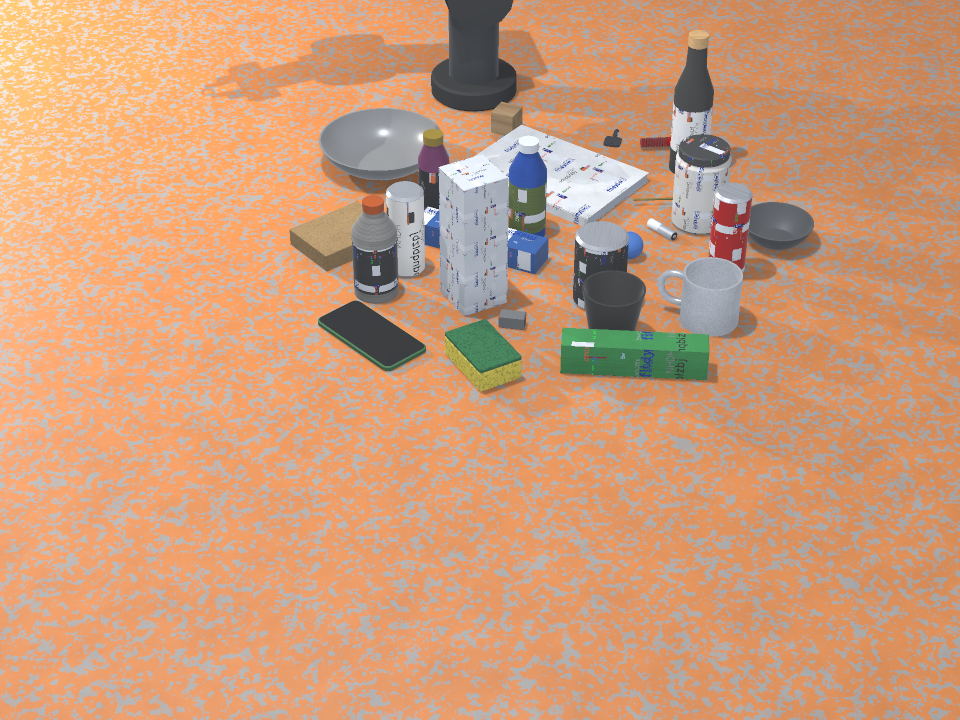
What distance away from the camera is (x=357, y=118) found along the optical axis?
2883mm

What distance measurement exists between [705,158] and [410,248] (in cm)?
44.7

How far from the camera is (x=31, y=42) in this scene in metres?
3.169

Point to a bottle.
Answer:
(528,189)

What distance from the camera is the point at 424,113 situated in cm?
296.9

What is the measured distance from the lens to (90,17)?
3247 mm

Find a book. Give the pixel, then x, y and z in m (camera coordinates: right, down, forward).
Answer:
[572, 175], at (0.143, -0.285, 2.783)

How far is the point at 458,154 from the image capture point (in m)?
2.864

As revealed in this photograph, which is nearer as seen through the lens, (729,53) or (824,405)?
(824,405)

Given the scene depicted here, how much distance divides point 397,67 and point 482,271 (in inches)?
29.05

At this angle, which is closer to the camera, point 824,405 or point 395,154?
point 824,405

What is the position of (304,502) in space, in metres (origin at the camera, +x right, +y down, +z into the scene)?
(-0.214, 0.174, 2.201)

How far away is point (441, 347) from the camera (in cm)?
245.4

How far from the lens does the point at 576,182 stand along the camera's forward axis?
2766mm

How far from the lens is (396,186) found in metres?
2.532

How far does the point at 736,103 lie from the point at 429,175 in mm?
617

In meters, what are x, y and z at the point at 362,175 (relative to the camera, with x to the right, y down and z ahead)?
(-0.180, -0.282, 2.754)

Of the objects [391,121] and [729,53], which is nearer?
[391,121]

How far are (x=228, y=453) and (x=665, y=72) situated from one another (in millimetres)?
1196
